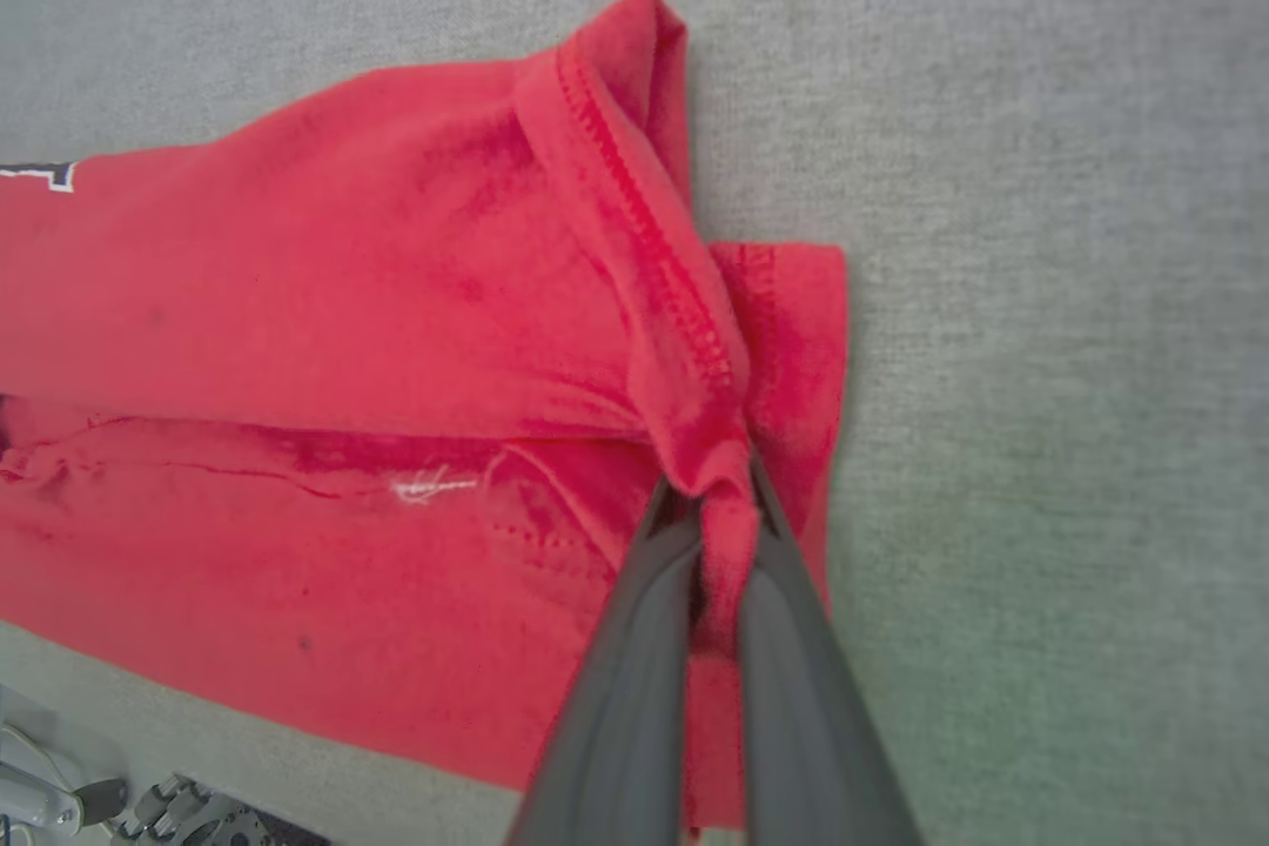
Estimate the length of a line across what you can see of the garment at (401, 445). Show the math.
Real size ≈ 16.0 cm
Edges: (401, 68), (401, 754)
Size in pixels = 754 − 68 = 686 px
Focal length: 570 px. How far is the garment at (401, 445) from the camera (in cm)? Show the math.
Distance from the camera = focal length × real size ÷ size in pixels = 570 × 16.0 ÷ 686 = 13.3 cm
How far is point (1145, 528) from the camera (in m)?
0.091
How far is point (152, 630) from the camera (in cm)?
15.5
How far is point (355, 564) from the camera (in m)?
0.132
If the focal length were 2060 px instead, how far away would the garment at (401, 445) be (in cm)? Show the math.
Distance from the camera = focal length × real size ÷ size in pixels = 2060 × 16.0 ÷ 686 = 48.0 cm
